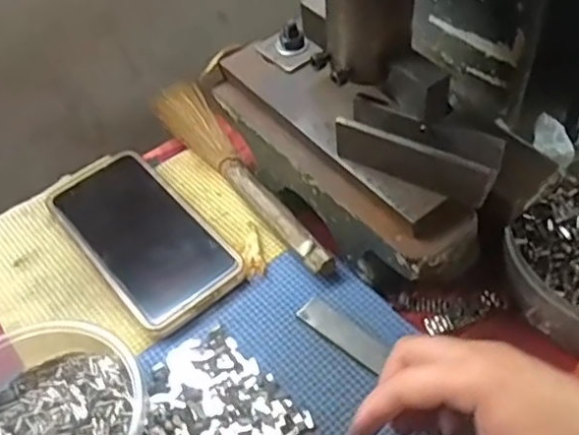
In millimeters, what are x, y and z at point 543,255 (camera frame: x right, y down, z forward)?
(160, 24, 386)

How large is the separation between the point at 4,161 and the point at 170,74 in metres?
0.187

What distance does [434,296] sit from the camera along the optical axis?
0.408 m

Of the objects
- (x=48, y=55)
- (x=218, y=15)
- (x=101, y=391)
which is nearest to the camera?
(x=101, y=391)

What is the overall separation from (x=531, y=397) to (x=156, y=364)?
0.221 metres

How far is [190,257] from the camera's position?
0.419 m

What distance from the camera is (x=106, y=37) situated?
59.1 centimetres

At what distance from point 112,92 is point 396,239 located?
0.392m

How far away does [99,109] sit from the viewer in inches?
25.04

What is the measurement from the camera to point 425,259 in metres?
0.337

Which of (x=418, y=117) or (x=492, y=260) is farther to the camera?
(x=492, y=260)

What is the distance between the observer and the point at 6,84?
587 mm

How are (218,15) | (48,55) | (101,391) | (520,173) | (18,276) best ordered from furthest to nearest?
(218,15)
(48,55)
(18,276)
(520,173)
(101,391)

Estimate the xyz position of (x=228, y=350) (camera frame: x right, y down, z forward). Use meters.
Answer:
(-0.037, 0.081, 0.380)

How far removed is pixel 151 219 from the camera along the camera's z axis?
1.448 ft

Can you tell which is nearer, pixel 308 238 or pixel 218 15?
pixel 308 238

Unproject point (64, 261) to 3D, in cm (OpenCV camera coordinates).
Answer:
(-15.7, 3.1, 44.2)

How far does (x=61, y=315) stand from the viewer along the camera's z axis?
0.414m

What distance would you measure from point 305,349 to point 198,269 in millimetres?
91

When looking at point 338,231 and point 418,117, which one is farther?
point 338,231

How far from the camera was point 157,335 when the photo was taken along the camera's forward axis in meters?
0.393

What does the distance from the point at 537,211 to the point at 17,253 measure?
0.364 metres

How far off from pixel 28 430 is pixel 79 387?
0.109 ft
